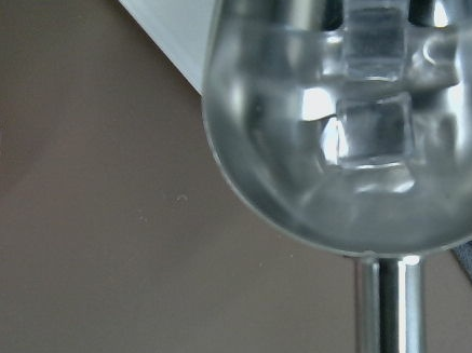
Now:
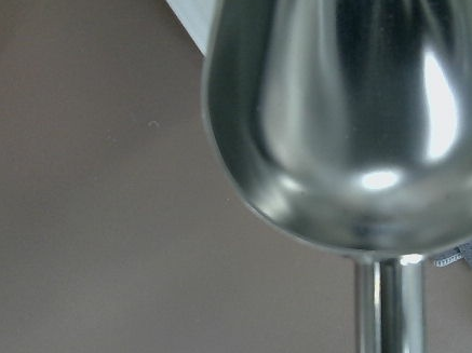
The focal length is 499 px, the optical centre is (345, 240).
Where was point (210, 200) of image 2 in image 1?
[242, 267]
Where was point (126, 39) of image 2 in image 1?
[152, 121]
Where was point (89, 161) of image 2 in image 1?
[122, 243]
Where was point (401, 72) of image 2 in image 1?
moved
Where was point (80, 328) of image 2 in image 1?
out of view
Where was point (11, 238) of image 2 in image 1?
[50, 333]
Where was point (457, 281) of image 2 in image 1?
out of view
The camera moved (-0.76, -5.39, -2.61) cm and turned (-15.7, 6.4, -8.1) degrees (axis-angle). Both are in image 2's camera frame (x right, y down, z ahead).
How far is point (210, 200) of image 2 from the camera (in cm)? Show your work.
Match in image 1: (242, 267)
Lens distortion: small
Without the rotation = (242, 267) rotated by (15.7, -6.4, 8.1) degrees = (185, 107)
Disparity in y = 107 - 200 = -93 px
Pixels from centre = 107 - 240 = -133 px
Depth = (focal length · move down - pixels from centre · move ahead) / disparity = (499 · (-5.39) - (-133) · (-2.61)) / (-93) = (-2689.61 - 347.13) / (-93) = -3036.74 / (-93) = 32.7 cm
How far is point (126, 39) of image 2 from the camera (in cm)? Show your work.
Match in image 1: (152, 121)
Lens distortion: small
Without the rotation = (152, 121) rotated by (15.7, -6.4, 8.1) degrees = (88, -86)
Disparity in y = -86 - 39 = -125 px
Pixels from centre = -86 - 240 = -326 px
Depth = (focal length · move down - pixels from centre · move ahead) / disparity = (499 · (-5.39) - (-326) · (-2.61)) / (-125) = (-2689.61 - 850.86) / (-125) = -3540.47 / (-125) = 28.3 cm
